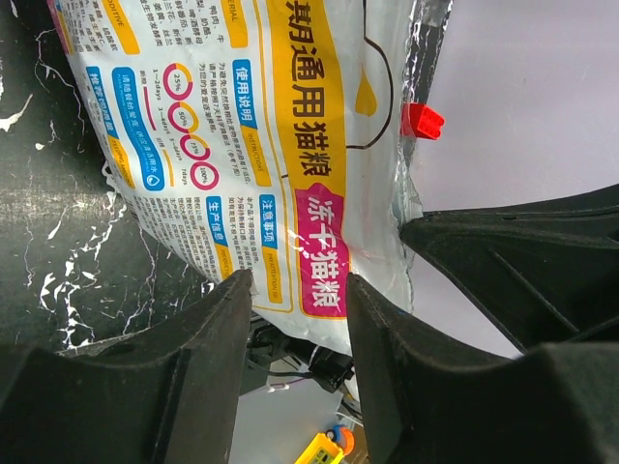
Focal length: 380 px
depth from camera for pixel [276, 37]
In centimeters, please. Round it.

17cm

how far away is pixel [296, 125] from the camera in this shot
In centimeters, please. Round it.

18cm

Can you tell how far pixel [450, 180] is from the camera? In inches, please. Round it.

29in

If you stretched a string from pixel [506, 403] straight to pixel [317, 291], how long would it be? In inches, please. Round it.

8in

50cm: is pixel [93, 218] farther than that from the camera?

No

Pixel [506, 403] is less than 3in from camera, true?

Yes

